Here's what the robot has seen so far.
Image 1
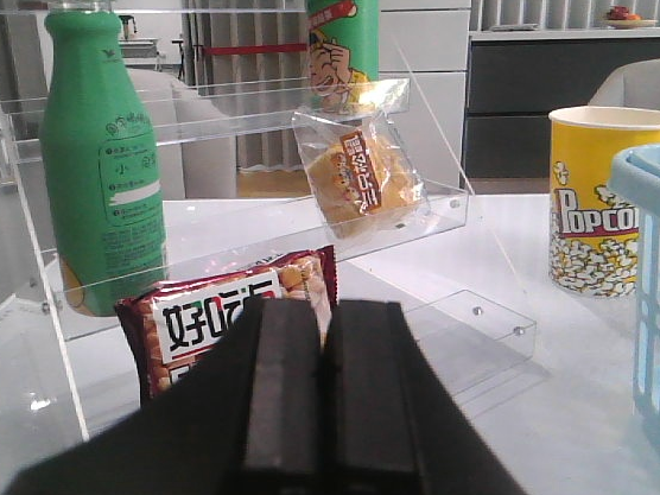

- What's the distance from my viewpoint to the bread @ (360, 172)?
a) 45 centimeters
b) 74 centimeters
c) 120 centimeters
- a) 45 centimeters
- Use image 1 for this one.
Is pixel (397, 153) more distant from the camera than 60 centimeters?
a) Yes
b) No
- b) No
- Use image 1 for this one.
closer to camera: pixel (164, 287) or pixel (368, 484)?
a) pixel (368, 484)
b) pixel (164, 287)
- a) pixel (368, 484)
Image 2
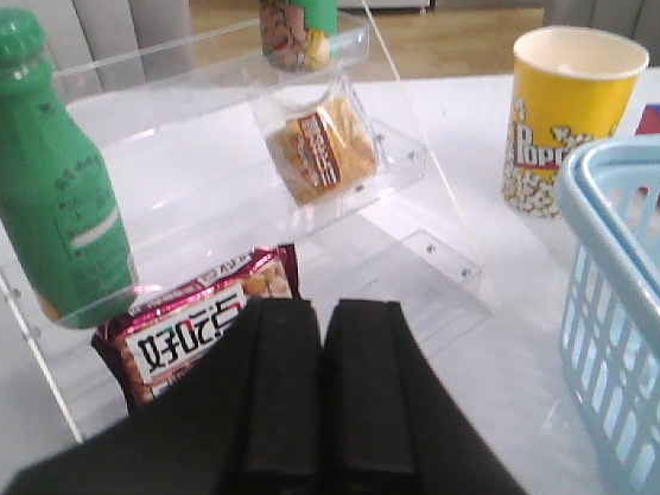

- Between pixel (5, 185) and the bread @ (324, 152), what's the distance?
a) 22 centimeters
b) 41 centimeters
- a) 22 centimeters
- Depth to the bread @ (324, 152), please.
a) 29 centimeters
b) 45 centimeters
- b) 45 centimeters
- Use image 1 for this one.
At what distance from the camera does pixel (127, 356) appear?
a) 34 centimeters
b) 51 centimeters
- b) 51 centimeters
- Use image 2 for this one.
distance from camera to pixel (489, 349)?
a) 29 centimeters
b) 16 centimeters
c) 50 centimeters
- c) 50 centimeters
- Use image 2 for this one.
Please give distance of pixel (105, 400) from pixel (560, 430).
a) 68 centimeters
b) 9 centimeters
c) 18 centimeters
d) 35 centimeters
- d) 35 centimeters
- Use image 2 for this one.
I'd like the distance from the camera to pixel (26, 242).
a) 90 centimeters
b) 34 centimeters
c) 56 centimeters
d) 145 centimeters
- b) 34 centimeters
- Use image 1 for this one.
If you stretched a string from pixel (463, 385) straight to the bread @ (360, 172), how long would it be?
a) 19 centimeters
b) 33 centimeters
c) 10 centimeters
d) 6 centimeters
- a) 19 centimeters
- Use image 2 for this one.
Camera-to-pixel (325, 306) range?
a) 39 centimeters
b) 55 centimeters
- b) 55 centimeters
